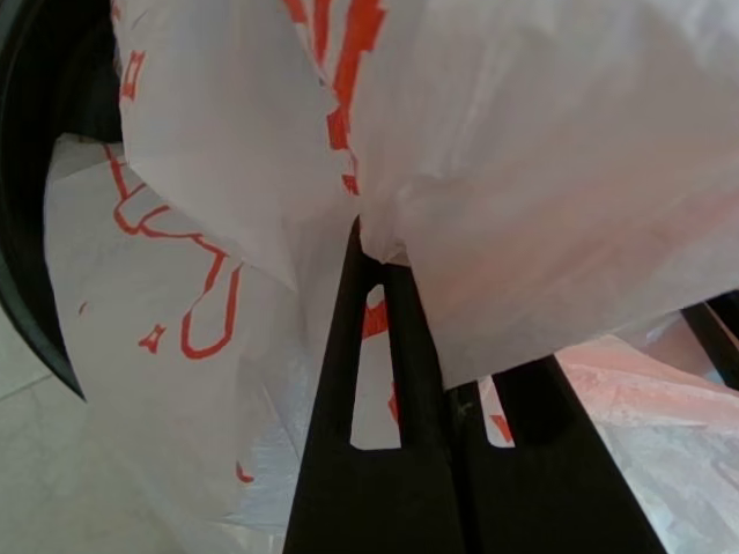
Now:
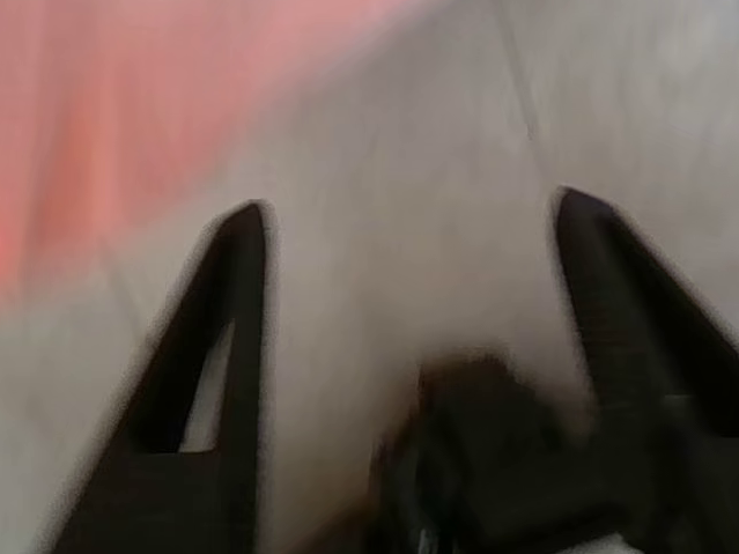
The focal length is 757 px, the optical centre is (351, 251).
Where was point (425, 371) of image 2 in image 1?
out of view
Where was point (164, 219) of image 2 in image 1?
out of view
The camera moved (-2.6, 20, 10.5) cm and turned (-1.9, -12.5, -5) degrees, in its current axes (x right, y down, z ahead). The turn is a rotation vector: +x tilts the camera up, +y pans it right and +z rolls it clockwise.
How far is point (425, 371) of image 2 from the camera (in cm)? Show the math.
In image 1: out of view, so can't triangulate
Depth ≈ 55.9 cm
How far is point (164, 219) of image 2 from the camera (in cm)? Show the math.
In image 1: out of view, so can't triangulate
Depth ≈ 50.5 cm
